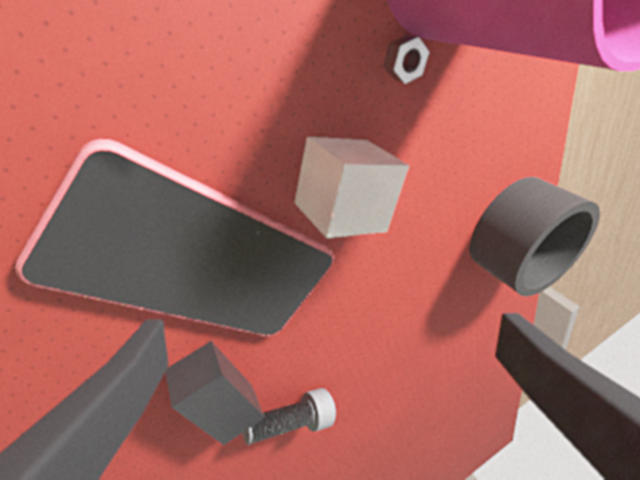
Project the fingertip-to-bolt vector onto the approach axis: how long is it (m)? Digits only.

0.138

Would the tool's pointing direction hit within 0.05 m of the nut? Reply YES or NO.

NO

What's the depth to the roll of tape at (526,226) (m)? Digits only.

0.276

wrist camera: gripper needs up or down to point at the bolt?

down

